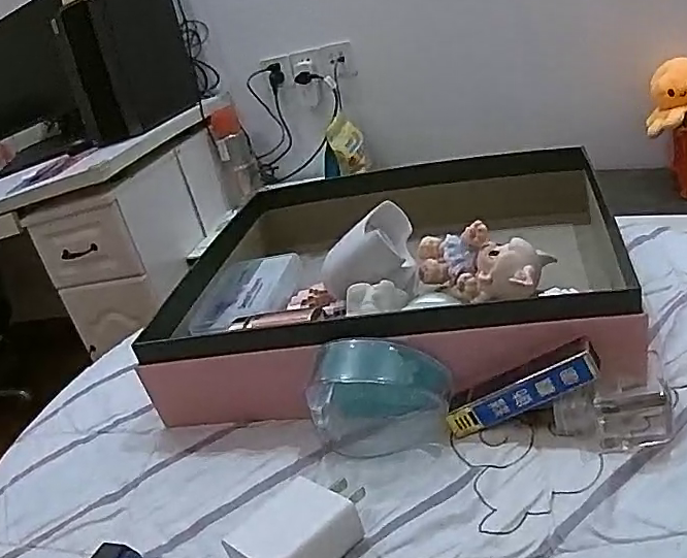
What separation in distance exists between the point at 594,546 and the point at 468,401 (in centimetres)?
9.9

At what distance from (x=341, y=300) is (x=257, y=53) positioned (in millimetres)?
1348

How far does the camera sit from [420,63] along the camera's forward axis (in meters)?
1.46

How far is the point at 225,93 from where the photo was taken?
1635mm

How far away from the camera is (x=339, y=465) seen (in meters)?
0.31

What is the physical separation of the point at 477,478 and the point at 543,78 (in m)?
1.30

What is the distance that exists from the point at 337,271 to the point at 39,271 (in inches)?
84.94

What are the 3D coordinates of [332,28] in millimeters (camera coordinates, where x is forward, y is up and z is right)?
(1482, 617, -37)

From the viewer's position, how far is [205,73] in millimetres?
1640

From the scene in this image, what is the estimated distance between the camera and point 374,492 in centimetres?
28.4

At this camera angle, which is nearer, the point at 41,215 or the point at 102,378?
the point at 102,378

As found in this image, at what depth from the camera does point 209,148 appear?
1572 mm

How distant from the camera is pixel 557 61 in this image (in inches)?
53.12

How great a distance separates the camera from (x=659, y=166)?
1369mm

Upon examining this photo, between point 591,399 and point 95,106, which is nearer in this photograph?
point 591,399

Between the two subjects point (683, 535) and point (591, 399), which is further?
point (591, 399)

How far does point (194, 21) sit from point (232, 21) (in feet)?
0.37

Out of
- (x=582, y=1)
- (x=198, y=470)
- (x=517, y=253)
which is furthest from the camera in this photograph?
(x=582, y=1)

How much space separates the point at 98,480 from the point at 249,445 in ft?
0.32

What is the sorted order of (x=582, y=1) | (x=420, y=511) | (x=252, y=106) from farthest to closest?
(x=252, y=106) → (x=582, y=1) → (x=420, y=511)

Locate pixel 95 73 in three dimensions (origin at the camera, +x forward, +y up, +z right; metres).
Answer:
(1.352, 0.488, -0.578)

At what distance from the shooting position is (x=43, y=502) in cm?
33.2

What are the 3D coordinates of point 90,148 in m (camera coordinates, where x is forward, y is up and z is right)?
(1.504, 0.344, -0.640)
